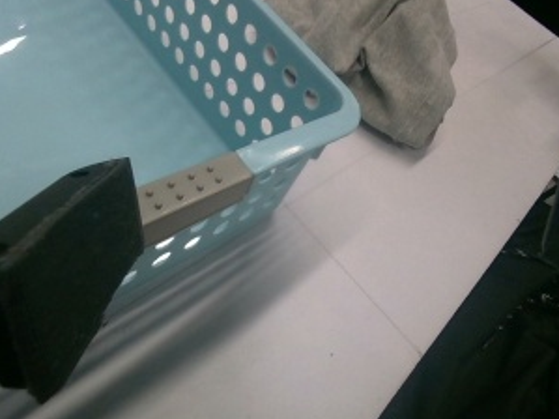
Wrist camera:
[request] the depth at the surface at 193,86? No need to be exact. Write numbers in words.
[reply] twenty-three centimetres
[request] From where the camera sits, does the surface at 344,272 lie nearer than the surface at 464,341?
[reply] yep
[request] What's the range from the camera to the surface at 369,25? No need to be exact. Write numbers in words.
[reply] twenty-seven centimetres
